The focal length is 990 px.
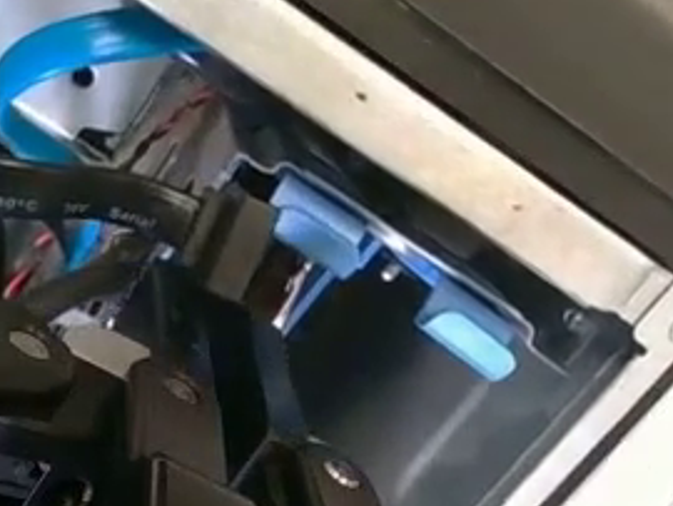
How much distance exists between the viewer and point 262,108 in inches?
6.54

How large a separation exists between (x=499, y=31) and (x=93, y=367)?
2.78 inches

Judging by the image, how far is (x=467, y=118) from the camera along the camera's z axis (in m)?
0.147

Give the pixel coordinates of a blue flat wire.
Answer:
(98, 56)

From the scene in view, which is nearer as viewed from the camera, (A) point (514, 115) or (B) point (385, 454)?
(A) point (514, 115)

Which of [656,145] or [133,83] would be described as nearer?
[656,145]

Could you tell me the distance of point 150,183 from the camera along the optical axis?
13.3cm

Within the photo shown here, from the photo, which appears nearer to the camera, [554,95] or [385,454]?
[554,95]

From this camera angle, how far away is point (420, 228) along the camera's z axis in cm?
16.4

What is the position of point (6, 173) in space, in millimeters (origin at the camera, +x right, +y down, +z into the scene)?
(-42, -10, 122)

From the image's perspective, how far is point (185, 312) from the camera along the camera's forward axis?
14.7cm

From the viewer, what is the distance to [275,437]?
5.05 inches

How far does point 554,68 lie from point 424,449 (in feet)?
0.297

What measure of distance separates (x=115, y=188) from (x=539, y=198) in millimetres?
61

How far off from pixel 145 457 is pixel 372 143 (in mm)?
63

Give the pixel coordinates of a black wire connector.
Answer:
(233, 238)

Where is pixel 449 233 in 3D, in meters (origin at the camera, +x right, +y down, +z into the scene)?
(0.017, -0.003, 0.157)

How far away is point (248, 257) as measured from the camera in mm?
133

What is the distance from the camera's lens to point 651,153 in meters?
0.149
